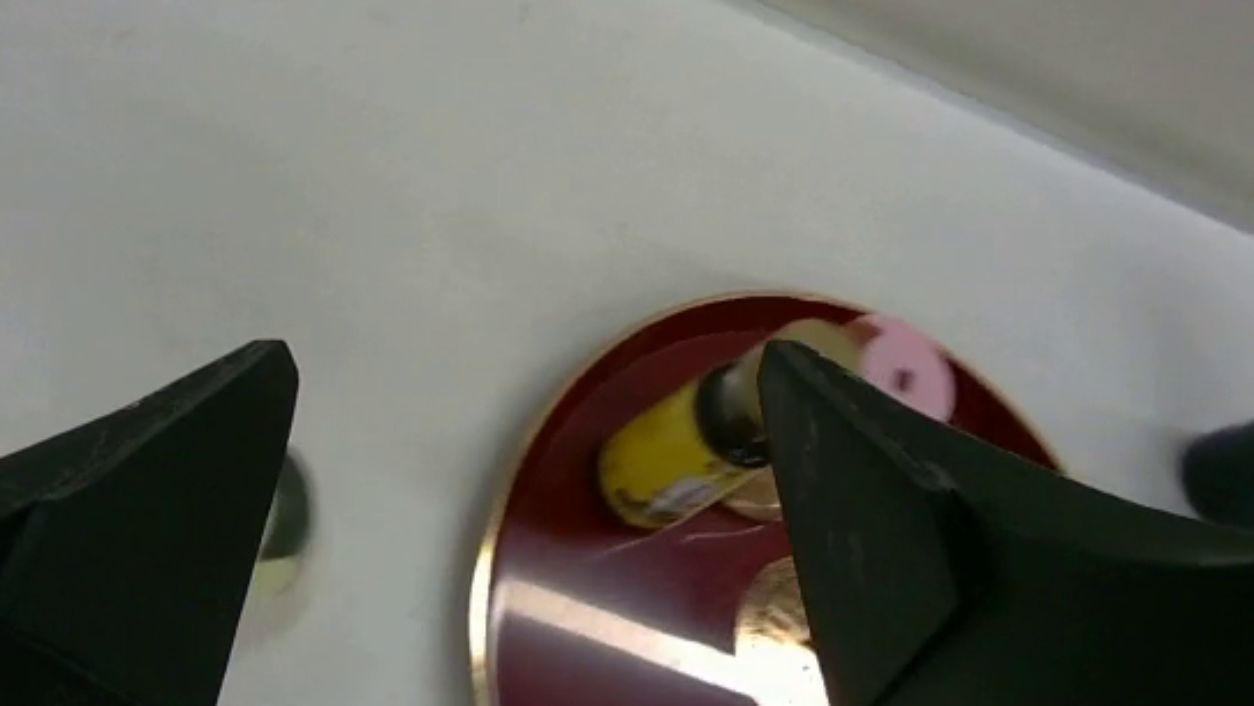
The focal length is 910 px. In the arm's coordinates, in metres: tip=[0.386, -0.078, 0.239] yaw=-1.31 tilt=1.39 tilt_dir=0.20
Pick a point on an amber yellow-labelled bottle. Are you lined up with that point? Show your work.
Amber yellow-labelled bottle: pixel (695, 445)
Going straight down, the gripper lands at: (359, 578)
Offset right in the picture ≈ 0.092 m
Offset up in the picture ≈ 0.030 m
Picture right, in the arm's axes = (cos(yaw), sin(yaw)) = (cos(-1.31), sin(-1.31)) = (0.258, -0.966)
Picture up, in the arm's axes = (-sin(yaw), cos(yaw)) = (0.966, 0.258)
Move = offset right × picture right + offset up × picture up = 0.092 × (0.258, -0.966) + 0.030 × (0.966, 0.258) = (0.053, -0.081) m
New position = tip + move = (0.386, -0.078) + (0.053, -0.081) = (0.439, -0.159) m
Length of the move = √(0.053² + (-0.081)²) = 0.097 m
Lined up (within 0.02 m)? 0.097 ≥ 0.02, so no
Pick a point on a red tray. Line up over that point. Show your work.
Red tray: pixel (611, 677)
Going straight down, the gripper lands at: (359, 578)
Offset right in the picture ≈ 0.099 m
Offset up in the picture ≈ -0.033 m
Picture right, in the arm's axes = (cos(yaw), sin(yaw)) = (cos(-1.31), sin(-1.31)) = (0.258, -0.966)
Picture up, in the arm's axes = (-sin(yaw), cos(yaw)) = (0.966, 0.258)
Move = offset right × picture right + offset up × picture up = 0.099 × (0.258, -0.966) + (-0.033) × (0.966, 0.258) = (-0.006, -0.104) m
New position = tip + move = (0.386, -0.078) + (-0.006, -0.104) = (0.380, -0.182) m
Length of the move = √((-0.006)² + (-0.104)²) = 0.104 m
Lined up before the move (within 0.02 m)? 0.104 ≥ 0.02, so no
